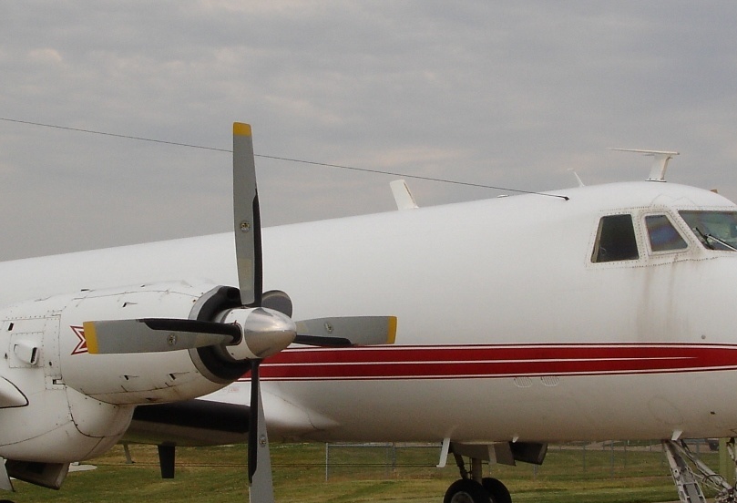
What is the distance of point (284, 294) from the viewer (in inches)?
513

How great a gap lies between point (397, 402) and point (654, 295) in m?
3.17

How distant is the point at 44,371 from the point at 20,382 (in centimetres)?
30

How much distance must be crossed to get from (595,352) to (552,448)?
3079cm

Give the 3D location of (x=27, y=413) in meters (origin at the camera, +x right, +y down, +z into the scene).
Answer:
(-3.24, 1.54, 12.79)

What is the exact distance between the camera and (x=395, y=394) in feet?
46.2

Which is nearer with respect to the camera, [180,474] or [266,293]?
[266,293]

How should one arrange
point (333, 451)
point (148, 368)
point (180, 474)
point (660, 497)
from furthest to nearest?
point (333, 451)
point (180, 474)
point (660, 497)
point (148, 368)

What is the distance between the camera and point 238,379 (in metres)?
13.2

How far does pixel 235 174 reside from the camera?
13018 millimetres

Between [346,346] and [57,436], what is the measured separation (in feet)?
10.3

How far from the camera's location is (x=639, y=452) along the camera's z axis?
41.3 m

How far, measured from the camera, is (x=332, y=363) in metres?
14.5

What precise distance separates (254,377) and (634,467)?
73.4ft

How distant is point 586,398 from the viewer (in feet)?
41.8

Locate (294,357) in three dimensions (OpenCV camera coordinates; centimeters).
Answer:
(-80, 116, 1473)

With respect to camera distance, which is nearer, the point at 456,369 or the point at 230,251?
the point at 456,369

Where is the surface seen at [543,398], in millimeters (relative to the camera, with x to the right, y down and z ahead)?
(1678, 1417, 13065)

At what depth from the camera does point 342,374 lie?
1444 cm

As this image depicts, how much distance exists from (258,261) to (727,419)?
4.43 m

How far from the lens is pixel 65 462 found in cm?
1296

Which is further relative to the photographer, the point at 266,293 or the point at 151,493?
the point at 151,493

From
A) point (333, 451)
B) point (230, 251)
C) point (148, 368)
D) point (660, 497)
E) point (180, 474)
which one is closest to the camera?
point (148, 368)
